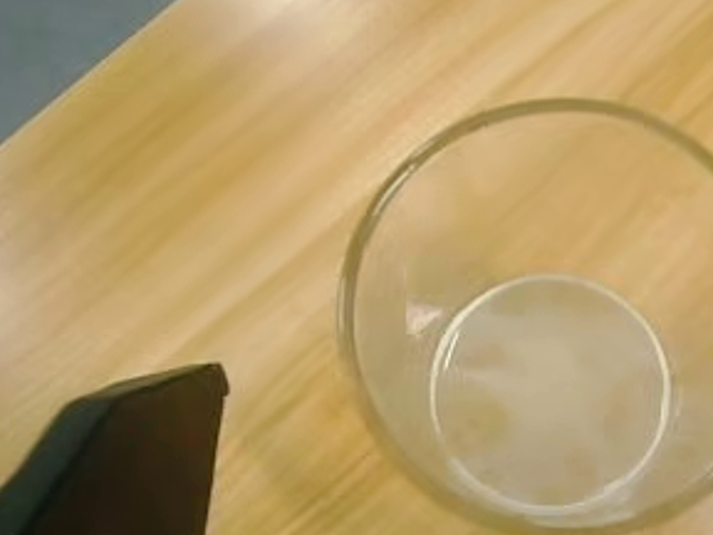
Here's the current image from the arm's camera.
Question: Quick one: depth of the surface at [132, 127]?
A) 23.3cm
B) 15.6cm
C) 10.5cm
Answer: A)

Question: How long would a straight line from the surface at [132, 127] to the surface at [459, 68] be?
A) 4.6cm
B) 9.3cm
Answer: B)

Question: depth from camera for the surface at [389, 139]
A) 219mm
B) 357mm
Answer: A)

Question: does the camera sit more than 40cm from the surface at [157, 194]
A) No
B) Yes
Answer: A)

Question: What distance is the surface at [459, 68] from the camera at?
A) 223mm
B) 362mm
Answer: A)

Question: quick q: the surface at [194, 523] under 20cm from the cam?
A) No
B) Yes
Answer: B)

